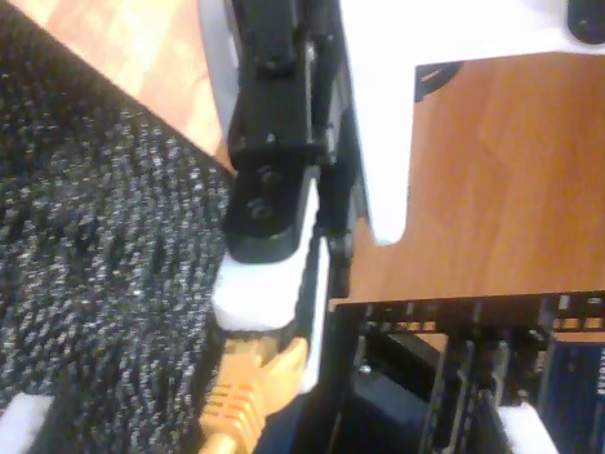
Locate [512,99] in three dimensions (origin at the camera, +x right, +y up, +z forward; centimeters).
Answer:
(54.5, 33.0, 206.3)

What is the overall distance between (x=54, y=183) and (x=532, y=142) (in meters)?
1.81

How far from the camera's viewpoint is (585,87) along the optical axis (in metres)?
2.32

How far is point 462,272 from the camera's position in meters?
1.86

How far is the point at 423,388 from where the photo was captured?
70.6 centimetres

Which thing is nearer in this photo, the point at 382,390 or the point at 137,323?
the point at 137,323

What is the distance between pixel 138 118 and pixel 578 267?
1921 millimetres

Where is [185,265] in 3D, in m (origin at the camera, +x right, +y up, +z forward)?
(-0.080, -0.026, 0.533)

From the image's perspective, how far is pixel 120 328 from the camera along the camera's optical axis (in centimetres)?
50.0

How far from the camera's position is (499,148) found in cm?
200.8

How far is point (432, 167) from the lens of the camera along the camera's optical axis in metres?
1.82

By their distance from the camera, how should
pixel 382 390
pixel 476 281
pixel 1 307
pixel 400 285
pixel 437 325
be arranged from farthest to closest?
pixel 476 281 → pixel 400 285 → pixel 382 390 → pixel 437 325 → pixel 1 307

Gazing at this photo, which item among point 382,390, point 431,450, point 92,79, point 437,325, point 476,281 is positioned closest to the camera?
point 92,79

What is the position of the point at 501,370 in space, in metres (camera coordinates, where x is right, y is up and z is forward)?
(0.132, -0.096, 0.531)

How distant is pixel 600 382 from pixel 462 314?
11.0cm

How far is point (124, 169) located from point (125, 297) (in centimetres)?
8.2

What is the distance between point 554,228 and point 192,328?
1.78m

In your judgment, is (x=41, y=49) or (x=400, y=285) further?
(x=400, y=285)

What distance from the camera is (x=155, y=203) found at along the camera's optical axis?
518mm

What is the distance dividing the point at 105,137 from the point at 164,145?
0.04 m

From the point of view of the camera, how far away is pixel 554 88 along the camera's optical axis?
220.2 centimetres

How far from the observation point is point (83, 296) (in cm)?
48.3

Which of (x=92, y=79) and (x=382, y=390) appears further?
(x=382, y=390)
